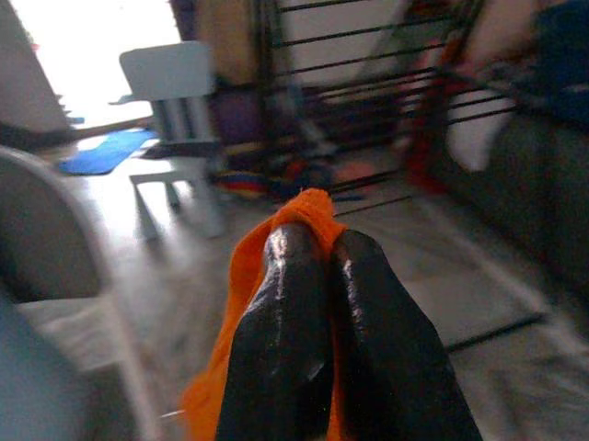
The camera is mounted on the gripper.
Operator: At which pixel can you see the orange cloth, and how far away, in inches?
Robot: <248, 262>, 4.7 inches
